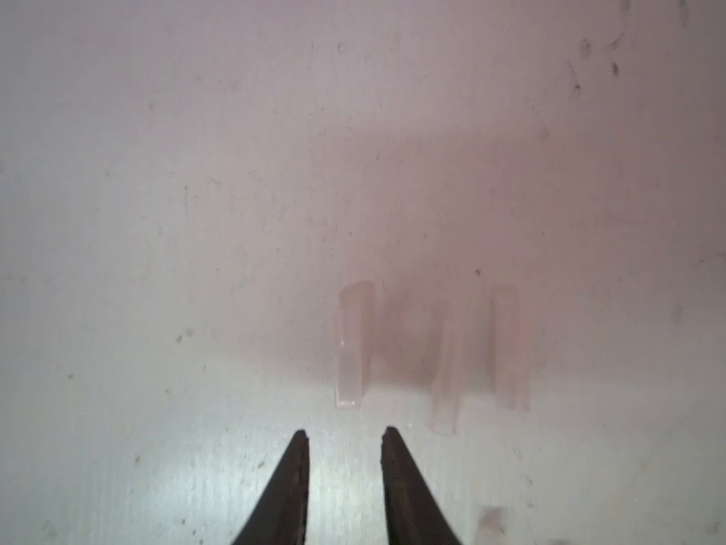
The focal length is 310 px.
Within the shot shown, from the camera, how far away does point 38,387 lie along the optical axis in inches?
5.19

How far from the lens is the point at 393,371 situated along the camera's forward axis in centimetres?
13.3

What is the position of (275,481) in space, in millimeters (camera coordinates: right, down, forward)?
(-20, 45, 69)

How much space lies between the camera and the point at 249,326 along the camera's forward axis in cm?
13.2

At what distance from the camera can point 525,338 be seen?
133 mm

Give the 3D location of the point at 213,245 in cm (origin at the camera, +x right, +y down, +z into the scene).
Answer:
(-6.7, -1.1, 13.2)

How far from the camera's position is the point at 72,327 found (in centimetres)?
13.2

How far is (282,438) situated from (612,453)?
0.14 metres

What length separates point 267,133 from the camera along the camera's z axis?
0.432ft

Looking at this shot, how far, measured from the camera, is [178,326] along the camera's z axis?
13.2 centimetres

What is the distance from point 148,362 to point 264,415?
0.187 feet

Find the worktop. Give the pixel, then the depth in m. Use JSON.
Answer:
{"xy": [117, 236], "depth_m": 0.131}

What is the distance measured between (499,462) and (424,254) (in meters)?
0.09

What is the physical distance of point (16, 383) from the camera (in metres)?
0.13

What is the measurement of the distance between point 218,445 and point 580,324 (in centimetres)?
16.4
